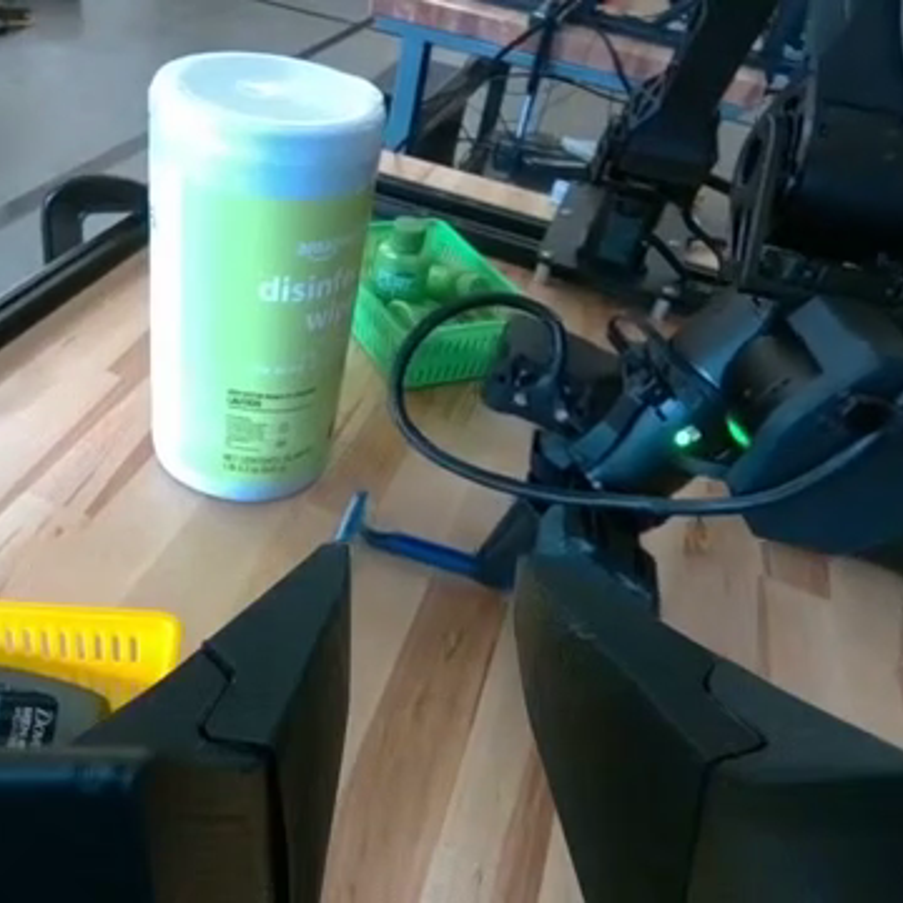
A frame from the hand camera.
How far across, left or right, is the tall pale-green canister at [264, 121] from the jaws (millimeters)? Roughly is fine.
50 millimetres left.
what depth is the tall pale-green canister at [264, 121] at
In millimeters, please. Roughly is fine.
Approx. 331 millimetres.
Is the yellow tray at [96, 648] beyond where the jaws end up after a 90 millimetres advance along their pointing direction? (yes/no)
Yes.
